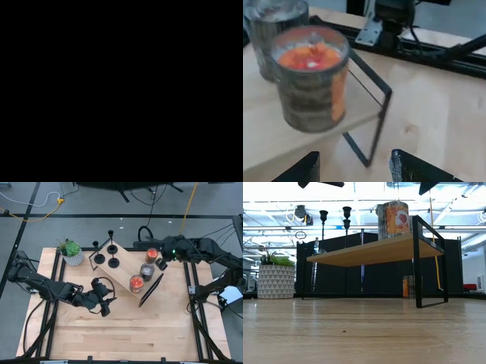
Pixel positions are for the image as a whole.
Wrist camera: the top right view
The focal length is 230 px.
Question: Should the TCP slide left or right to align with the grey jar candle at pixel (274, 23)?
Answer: left

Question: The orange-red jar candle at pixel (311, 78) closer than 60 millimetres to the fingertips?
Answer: No

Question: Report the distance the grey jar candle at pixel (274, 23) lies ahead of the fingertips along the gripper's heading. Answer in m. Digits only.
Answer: 0.167

